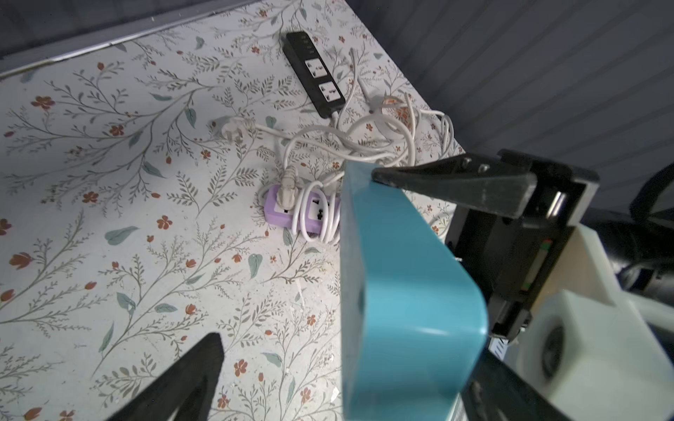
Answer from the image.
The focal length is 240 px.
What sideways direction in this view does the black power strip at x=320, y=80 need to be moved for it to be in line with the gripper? right
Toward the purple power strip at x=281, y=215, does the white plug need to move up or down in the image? down
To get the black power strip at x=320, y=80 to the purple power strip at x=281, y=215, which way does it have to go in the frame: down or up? down
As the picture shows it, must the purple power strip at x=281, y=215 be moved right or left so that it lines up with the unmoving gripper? right
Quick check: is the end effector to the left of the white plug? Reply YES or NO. NO
